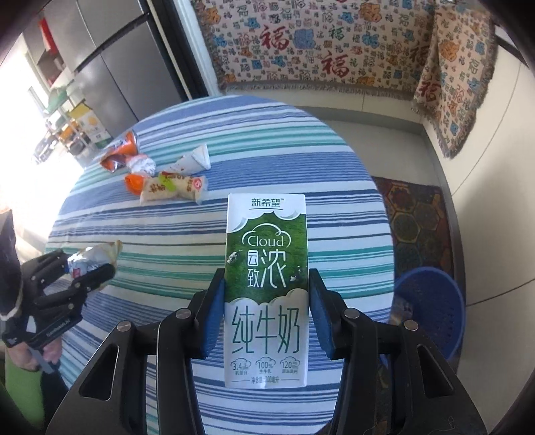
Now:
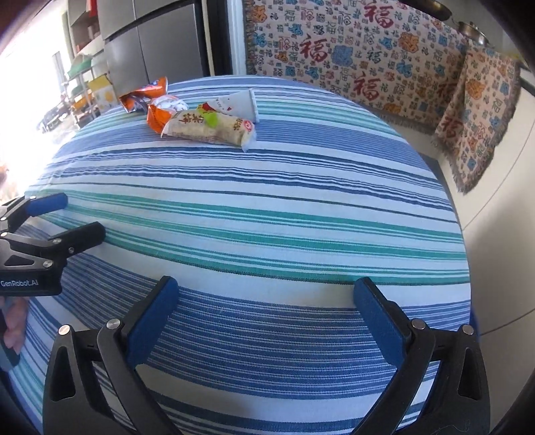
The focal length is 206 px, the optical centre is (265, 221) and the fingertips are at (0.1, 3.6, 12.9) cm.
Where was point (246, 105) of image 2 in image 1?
[193, 164]
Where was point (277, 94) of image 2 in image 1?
[228, 123]
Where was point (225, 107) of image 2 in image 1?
[179, 169]
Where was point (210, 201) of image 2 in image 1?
[182, 253]
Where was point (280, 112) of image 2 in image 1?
[229, 149]
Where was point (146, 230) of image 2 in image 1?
[148, 278]
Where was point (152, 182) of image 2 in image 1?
[144, 240]
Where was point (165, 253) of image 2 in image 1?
[161, 292]
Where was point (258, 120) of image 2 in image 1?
[209, 166]
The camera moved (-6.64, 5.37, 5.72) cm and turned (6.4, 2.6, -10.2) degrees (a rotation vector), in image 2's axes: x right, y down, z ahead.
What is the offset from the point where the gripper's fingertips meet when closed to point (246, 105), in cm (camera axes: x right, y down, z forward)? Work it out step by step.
Match in image 1: (193, 164)
Lens distortion: too large to triangulate
Depth ≈ 18.0 cm
Right of the camera ≈ -1.9 cm
Down from the camera ≈ -11.4 cm
From the fingertips = (right, down, depth) - fingertips = (-1.9, -11.4, 18.0) - (0.1, 3.6, 12.9) = (-2.0, -15.0, 5.1) cm
Would the fingertips close on that exact spot? no
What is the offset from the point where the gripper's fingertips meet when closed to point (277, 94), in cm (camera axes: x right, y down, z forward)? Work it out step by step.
Match in image 1: (228, 123)
Lens distortion: too large to triangulate
Depth ≈ 26.6 cm
Right of the camera ≈ 1.7 cm
Down from the camera ≈ -18.9 cm
From the fingertips = (right, down, depth) - fingertips = (1.7, -18.9, 26.6) - (0.1, 3.6, 12.9) = (1.6, -22.5, 13.7) cm
Would the fingertips close on that exact spot? no
